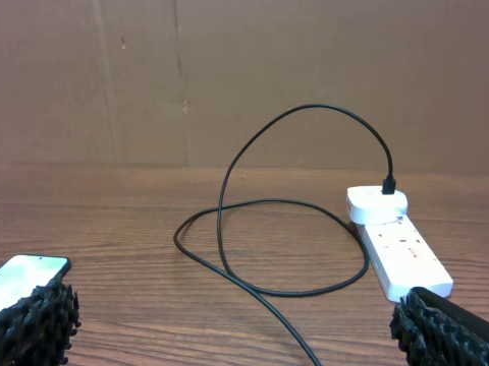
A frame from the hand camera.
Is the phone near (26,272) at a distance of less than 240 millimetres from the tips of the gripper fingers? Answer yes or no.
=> No
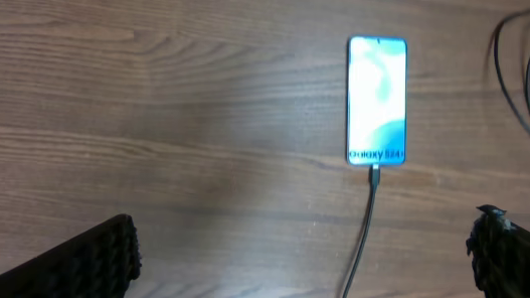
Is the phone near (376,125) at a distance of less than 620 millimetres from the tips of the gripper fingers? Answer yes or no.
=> Yes
